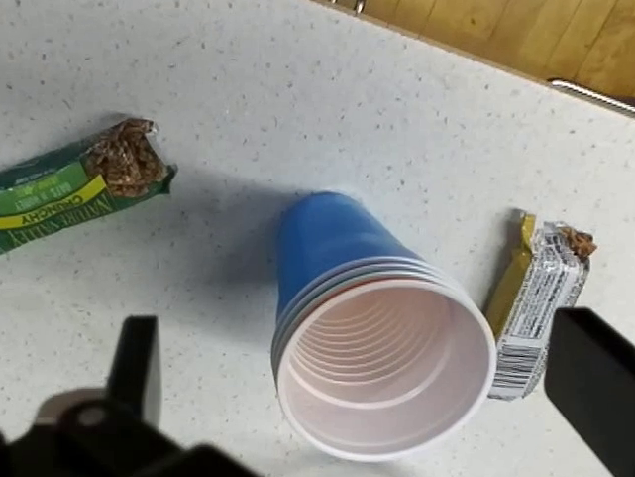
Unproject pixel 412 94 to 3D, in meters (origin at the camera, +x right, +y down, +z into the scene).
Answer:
(0.049, -0.076, 0.402)

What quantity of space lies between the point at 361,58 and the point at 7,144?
193 mm

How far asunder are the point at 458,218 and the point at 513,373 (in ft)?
0.340

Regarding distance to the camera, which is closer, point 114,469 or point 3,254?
point 114,469

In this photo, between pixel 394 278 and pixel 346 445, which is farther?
pixel 346 445

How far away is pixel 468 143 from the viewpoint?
0.419 m

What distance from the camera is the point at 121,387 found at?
0.405 feet

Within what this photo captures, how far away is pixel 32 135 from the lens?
37.5cm

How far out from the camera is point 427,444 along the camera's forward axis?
32.5 cm

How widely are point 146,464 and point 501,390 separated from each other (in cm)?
39.9

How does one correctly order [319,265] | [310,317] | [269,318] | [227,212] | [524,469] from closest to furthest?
[310,317]
[319,265]
[227,212]
[269,318]
[524,469]

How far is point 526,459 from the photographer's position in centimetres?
52.8

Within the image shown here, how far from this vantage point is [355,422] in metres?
0.350

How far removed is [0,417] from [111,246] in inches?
5.80

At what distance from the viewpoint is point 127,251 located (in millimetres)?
412

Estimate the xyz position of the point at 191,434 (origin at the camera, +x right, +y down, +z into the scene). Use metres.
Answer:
(-0.085, 0.132, 0.477)

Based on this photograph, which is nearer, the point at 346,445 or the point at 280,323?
the point at 280,323

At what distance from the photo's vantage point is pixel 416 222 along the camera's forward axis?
0.434m

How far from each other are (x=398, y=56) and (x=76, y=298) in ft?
0.749

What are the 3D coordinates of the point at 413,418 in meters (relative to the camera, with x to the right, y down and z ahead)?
(0.043, 0.083, 0.340)

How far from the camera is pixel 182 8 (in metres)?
0.363

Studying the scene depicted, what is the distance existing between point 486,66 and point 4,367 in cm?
33.2

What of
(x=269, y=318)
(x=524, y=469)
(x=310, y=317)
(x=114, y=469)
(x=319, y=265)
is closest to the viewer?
(x=114, y=469)
